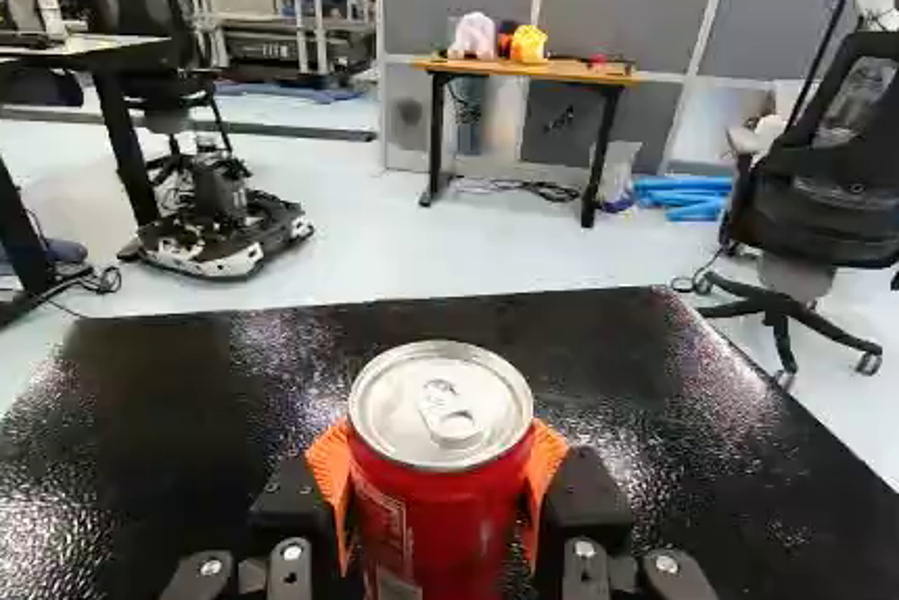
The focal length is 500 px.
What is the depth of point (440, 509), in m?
0.137
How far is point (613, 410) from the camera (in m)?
0.297
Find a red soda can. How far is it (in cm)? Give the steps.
Pixel: (440, 502)
Opposite edges: (355, 489), (518, 498)
Size in pixels = sqrt((518 - 355)^2 + (498 - 489)^2) = 163 px
Real size: about 4.8 cm
Distance = focal length * real size / size in pixels = 500 * 4.8 / 163 = 14.7 cm
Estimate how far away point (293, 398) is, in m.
0.295
